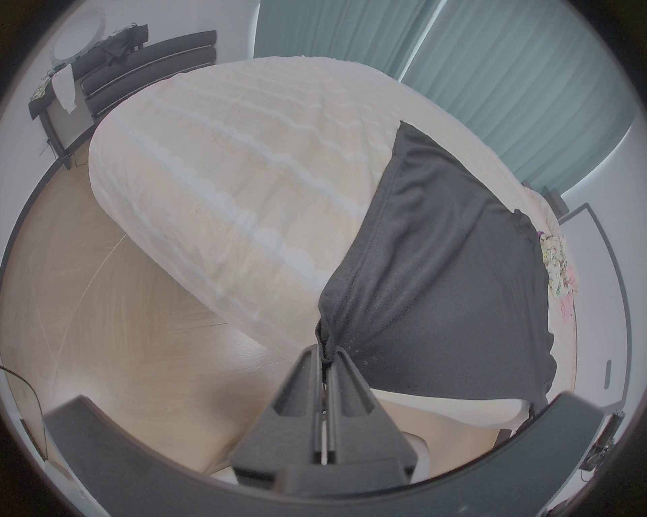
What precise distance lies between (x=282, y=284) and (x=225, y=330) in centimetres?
46.5

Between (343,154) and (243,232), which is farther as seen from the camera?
(343,154)

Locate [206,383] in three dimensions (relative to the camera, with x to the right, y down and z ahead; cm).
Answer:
(-33.2, 35.6, 37.6)

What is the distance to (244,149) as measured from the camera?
0.527 feet

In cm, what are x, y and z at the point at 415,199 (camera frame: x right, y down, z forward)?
(11.1, -7.1, 18.8)

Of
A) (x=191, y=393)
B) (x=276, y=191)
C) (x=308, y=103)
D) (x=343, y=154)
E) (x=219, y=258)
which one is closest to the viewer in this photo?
(x=219, y=258)

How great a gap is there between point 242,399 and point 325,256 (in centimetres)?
52.8

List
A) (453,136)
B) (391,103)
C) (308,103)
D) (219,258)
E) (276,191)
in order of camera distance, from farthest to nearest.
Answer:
(453,136) > (391,103) > (308,103) > (276,191) > (219,258)

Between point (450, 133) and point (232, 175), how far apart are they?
2.419ft

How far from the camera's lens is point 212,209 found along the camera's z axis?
13.0 centimetres

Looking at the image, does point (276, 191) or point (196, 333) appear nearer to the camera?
point (276, 191)

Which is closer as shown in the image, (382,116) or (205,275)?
(205,275)

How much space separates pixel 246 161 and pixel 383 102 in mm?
477

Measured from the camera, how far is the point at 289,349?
0.16m

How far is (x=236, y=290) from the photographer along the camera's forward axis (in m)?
0.14

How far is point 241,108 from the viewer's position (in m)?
0.20

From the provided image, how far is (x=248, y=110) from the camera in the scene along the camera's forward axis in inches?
7.75

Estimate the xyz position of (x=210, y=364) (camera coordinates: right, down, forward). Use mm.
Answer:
(-322, 303, 404)

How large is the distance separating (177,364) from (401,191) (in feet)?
2.19

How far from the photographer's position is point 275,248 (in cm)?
13.1

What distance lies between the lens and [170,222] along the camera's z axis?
0.421 feet

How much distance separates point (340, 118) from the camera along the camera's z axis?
243 mm

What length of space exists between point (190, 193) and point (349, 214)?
0.15 metres
